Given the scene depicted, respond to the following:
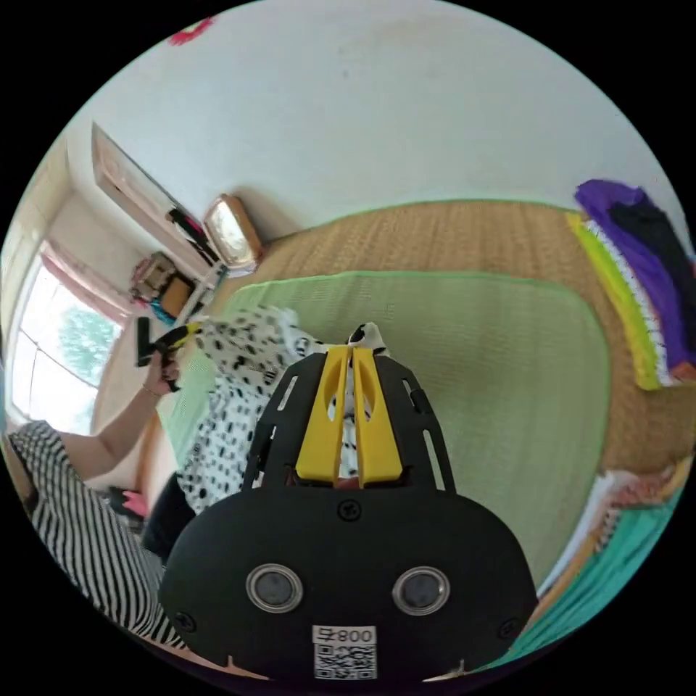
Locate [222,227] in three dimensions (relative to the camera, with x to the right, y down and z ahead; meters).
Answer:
(-0.563, -0.569, 0.710)

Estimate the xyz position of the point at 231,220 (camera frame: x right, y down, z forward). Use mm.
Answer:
(-457, -529, 627)

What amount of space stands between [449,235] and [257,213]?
2.319ft

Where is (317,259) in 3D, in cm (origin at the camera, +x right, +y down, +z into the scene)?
(-8.1, -25.7, 52.0)

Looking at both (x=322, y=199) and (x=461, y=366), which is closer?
(x=461, y=366)

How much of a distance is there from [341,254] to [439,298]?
28.8 cm

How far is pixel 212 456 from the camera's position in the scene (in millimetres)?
382

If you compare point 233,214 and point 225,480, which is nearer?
point 225,480

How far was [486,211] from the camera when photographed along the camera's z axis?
1.050 feet

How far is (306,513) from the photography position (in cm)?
4.3

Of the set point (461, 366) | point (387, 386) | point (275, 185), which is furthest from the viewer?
point (275, 185)

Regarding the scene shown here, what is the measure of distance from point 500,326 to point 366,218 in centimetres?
45.9

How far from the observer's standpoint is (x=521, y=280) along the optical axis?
0.24 metres

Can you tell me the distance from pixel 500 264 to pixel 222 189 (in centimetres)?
94.2

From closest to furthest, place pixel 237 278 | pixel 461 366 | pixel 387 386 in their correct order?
pixel 387 386 → pixel 461 366 → pixel 237 278

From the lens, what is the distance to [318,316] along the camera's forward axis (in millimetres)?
411

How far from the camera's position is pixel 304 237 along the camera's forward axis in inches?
24.96

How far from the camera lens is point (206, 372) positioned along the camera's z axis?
581mm

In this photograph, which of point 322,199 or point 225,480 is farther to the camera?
point 322,199

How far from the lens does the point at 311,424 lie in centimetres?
7.3

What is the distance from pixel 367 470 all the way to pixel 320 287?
1.451ft

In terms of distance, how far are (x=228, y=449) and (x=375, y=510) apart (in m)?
0.45

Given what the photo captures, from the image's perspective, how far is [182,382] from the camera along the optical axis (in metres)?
0.66
